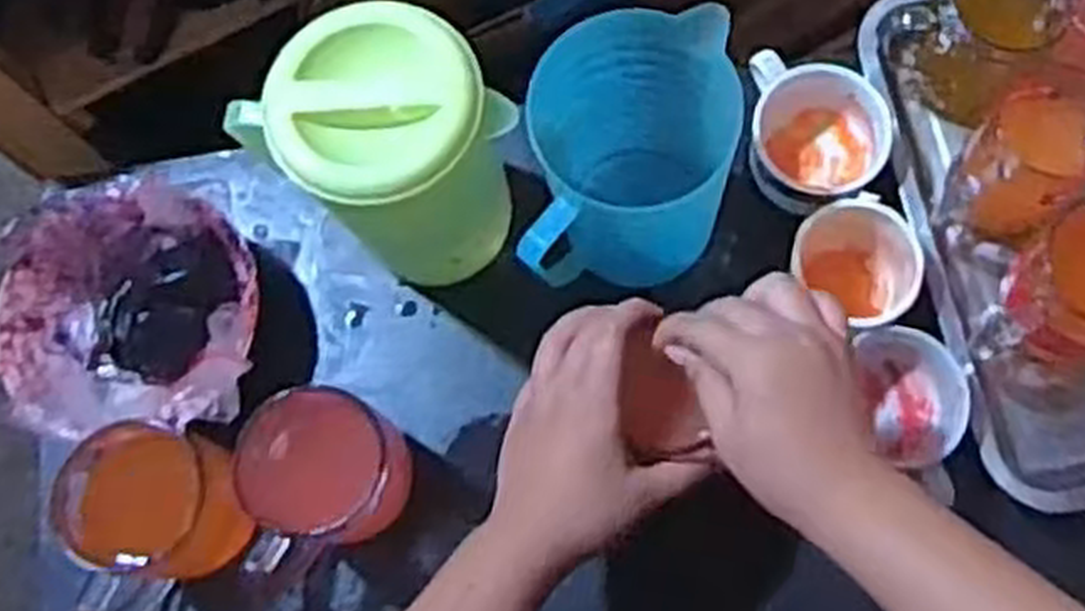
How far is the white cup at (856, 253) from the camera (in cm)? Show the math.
Edge pixels: (811, 214), (912, 307)
Real size ≈ 8.5 cm
Size in the image = √((912 − 811)² + (307 − 214)²) = 137 px
Focal length ≈ 1200 px
Distance = focal length × real size / size in the image = 1200 × 8.5 / 137 = 74.5 cm
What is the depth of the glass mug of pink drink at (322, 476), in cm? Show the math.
Edge pixels: (233, 466), (413, 466)
Real size ≈ 10.4 cm
Size in the image = 413 − 233 = 180 px
Distance = focal length × real size / size in the image = 1200 × 10.4 / 180 = 69.3 cm
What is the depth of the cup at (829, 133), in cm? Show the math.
Edge pixels: (806, 63), (806, 216)
Real size ≈ 9.8 cm
Size in the image = 216 − 63 = 153 px
Distance = focal length × real size / size in the image = 1200 × 9.8 / 153 = 76.9 cm
